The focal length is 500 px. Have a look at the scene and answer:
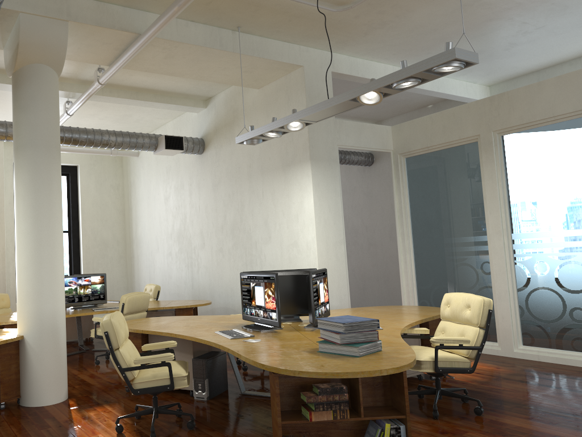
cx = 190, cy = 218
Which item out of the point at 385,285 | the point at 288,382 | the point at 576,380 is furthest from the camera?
the point at 385,285

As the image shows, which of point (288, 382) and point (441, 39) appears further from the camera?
point (441, 39)

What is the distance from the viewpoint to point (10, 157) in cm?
1181

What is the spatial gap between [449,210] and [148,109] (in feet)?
18.6

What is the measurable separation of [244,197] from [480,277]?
365cm

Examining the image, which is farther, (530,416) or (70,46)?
(70,46)

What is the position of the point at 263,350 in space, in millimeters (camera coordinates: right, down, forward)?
(556, 1004, 3830)

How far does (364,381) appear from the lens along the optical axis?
11.6 ft

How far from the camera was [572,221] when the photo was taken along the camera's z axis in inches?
234

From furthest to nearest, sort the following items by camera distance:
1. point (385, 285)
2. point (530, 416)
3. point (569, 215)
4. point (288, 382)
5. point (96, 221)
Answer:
point (96, 221) → point (385, 285) → point (569, 215) → point (530, 416) → point (288, 382)

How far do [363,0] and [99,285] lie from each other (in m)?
5.76

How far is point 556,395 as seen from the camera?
4774 millimetres

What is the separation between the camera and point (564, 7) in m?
6.48

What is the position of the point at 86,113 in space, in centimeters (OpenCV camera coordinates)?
(-205, -208, 999)

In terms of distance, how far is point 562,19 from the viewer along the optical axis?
683 centimetres

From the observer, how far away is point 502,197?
21.6 feet

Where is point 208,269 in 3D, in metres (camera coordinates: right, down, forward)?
(0.34, 0.97, 9.51)

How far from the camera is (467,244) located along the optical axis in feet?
23.2

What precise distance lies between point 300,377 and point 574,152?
483cm

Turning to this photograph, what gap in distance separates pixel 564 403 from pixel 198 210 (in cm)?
644

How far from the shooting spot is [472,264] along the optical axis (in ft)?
22.9

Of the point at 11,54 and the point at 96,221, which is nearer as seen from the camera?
the point at 11,54

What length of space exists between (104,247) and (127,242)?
0.61 metres
